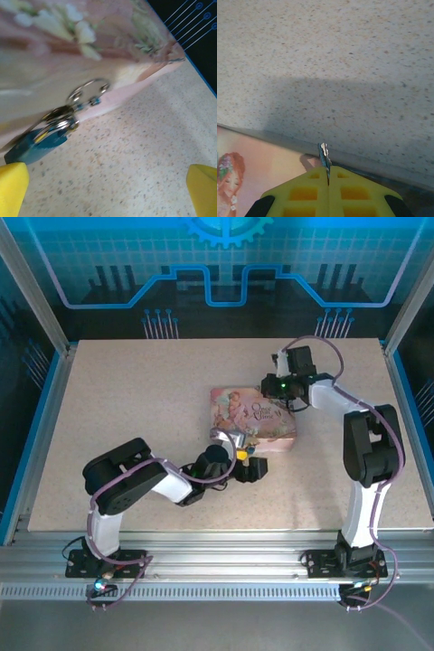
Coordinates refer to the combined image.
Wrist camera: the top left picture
Say the move that gets the fingers lined up with the pink tin box at (27, 58). Use centimetres. Positive means right and up. Answer: (-2.2, +6.3)
Let me know the depth of the pink tin box at (27, 58). Use centimetres. Answer: 4.9
What's the left-right separation from the fingertips to the teal padlock at (34, 148), in centimetres? Use signs: + is right. Answer: -3.5
up or down, gripper frame, gripper line to the teal padlock at (34, 148), how far
Use centimetres. Use signs: + is up. Answer: +1.7
